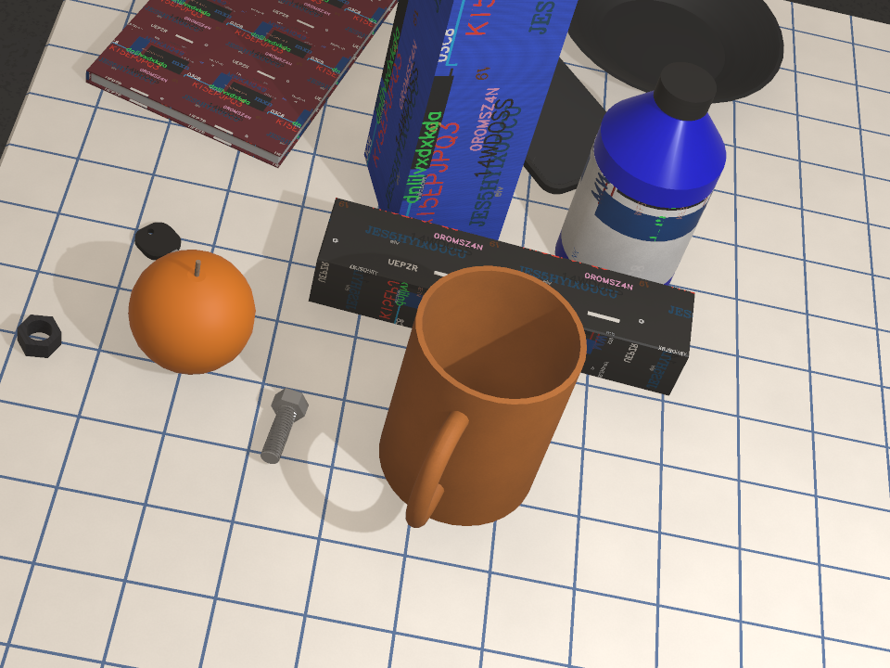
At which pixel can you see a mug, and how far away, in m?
(479,432), 0.758 m

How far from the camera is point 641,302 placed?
887 mm

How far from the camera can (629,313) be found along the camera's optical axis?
0.88 metres

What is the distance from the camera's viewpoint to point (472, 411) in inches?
29.43

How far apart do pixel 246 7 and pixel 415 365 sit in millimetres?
347

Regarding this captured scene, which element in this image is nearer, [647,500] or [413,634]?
[413,634]

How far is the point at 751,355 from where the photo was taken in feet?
3.05

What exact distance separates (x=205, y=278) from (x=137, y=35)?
234 millimetres

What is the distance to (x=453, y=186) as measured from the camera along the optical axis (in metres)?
0.90

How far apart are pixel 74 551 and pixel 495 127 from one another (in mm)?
306

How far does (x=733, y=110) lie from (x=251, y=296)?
0.38 m

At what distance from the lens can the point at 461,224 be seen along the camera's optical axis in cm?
92.4

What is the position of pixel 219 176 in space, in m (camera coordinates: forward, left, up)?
(0.934, 0.128, 0.089)

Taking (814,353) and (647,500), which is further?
(814,353)

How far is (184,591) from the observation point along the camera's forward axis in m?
0.77

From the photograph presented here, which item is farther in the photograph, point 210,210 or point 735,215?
point 735,215

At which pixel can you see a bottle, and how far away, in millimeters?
(647, 179), 854 millimeters

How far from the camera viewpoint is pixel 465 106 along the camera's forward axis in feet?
2.78

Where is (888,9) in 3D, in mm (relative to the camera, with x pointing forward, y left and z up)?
(2749, -743, 542)
